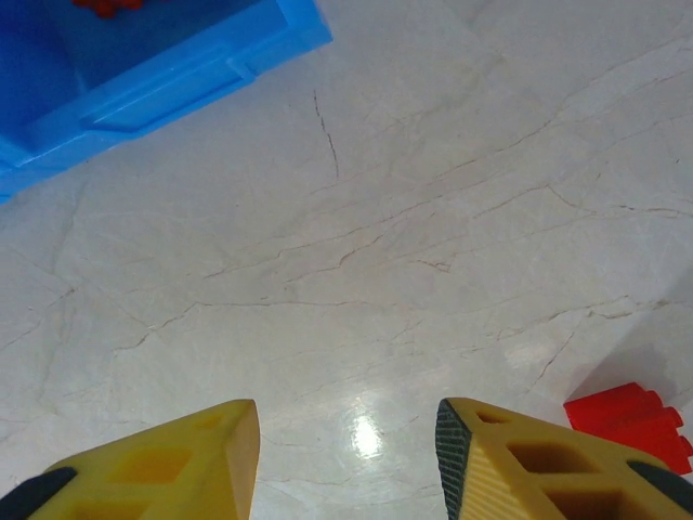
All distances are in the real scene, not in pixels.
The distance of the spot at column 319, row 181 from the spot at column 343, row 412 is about 5.3 in.
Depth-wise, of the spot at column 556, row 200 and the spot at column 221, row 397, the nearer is the spot at column 556, row 200.
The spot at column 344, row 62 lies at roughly 8.4 in from the camera.
